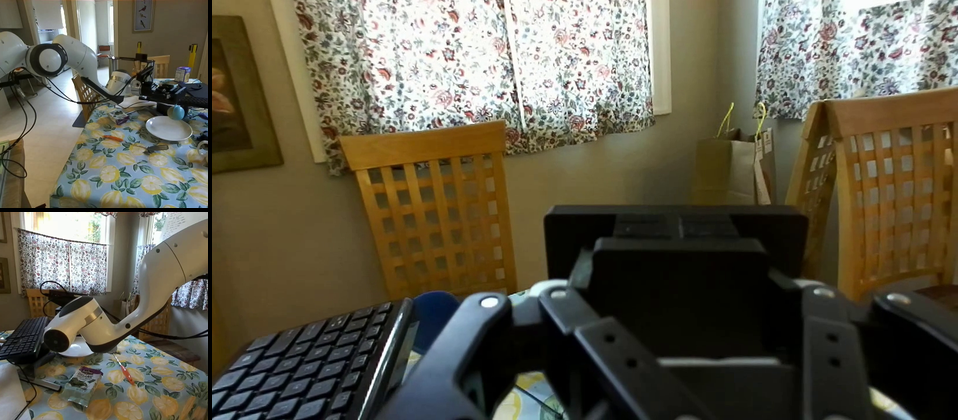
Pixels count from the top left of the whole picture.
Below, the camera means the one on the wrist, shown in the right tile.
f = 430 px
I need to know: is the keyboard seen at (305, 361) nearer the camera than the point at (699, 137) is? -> Yes
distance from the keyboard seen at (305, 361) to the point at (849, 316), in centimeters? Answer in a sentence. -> From the keyboard seen at (305, 361) to the point at (849, 316) it is 34.2 cm.
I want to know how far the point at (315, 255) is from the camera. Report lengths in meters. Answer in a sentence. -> The point at (315, 255) appears at a camera distance of 1.174 m.
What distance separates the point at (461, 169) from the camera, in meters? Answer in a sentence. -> From where the picture was taken, the point at (461, 169) is about 1.211 m away.
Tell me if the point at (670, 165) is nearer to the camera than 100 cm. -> No
